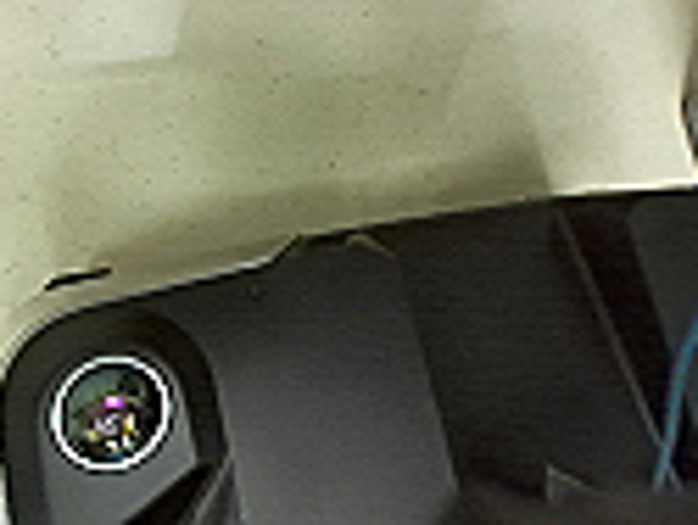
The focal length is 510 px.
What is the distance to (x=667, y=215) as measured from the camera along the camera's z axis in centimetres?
40.2

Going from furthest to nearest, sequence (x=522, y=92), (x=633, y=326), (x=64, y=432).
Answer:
(x=522, y=92)
(x=633, y=326)
(x=64, y=432)

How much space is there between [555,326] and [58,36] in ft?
1.75

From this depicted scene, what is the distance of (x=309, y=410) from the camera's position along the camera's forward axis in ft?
0.88

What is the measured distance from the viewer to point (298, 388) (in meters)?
0.27

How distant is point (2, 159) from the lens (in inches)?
17.97

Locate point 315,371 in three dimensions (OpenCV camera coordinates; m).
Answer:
(-0.019, 0.059, 0.274)

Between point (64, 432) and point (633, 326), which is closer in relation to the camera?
point (64, 432)

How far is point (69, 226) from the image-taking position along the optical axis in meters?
0.47

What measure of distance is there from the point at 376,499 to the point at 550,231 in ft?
0.82

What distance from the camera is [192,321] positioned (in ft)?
0.83

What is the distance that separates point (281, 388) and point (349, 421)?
42mm

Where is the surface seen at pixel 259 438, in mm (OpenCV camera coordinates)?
(-46, 90, 255)

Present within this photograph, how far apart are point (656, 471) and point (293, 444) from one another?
0.28 metres

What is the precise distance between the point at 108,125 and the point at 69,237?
12.1cm

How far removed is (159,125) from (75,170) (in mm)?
96

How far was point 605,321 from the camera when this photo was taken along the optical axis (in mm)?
401

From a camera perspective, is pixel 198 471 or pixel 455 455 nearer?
pixel 198 471

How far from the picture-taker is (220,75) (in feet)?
1.82

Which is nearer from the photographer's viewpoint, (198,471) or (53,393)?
(198,471)

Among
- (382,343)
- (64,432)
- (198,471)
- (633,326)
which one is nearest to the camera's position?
(198,471)

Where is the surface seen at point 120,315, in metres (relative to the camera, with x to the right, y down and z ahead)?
(-0.112, 0.026, 0.238)

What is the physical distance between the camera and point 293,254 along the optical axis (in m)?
0.29
